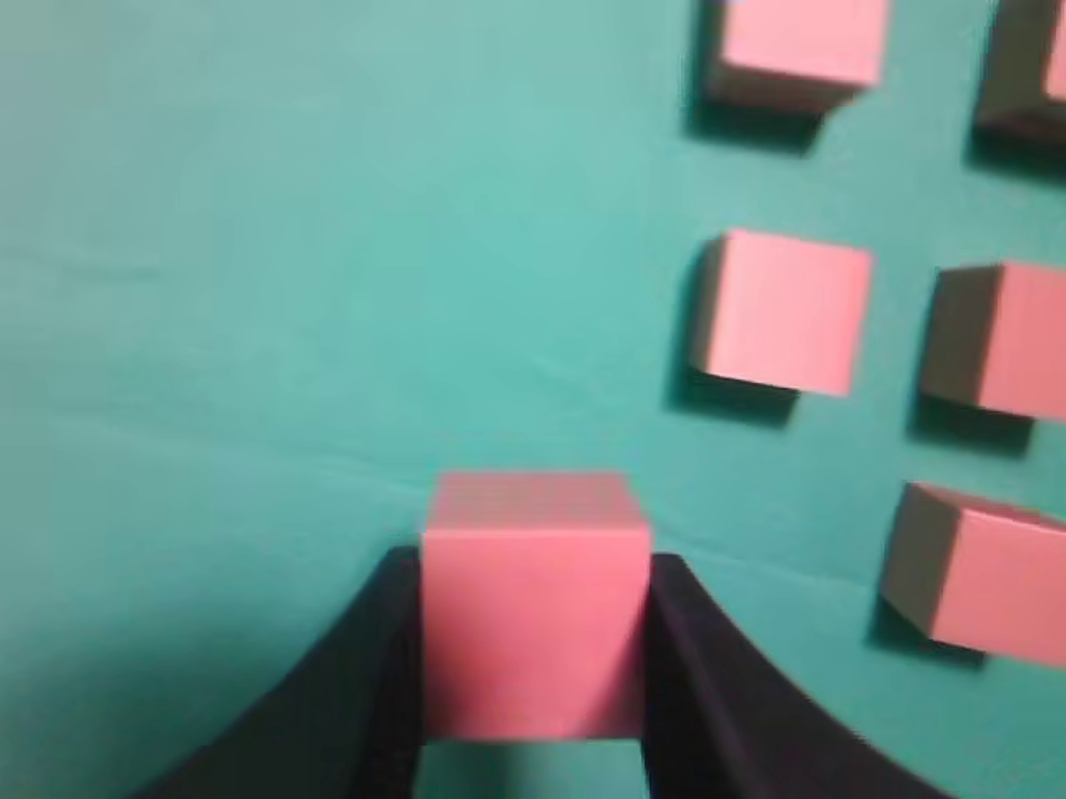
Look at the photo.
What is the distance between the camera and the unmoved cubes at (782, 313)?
17.3 cm.
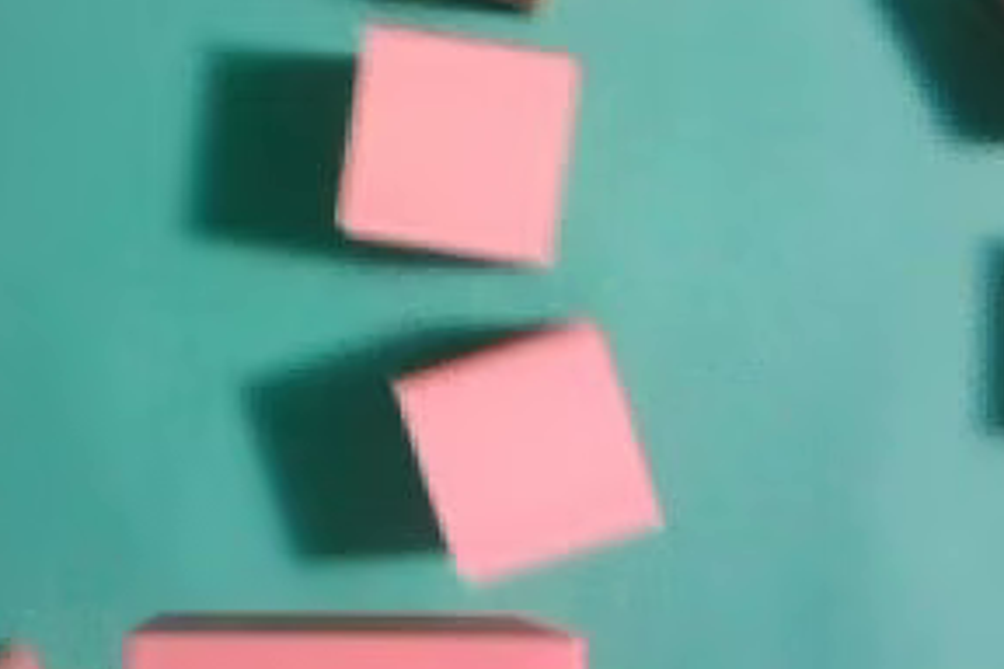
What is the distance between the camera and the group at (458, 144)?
24.5 cm.
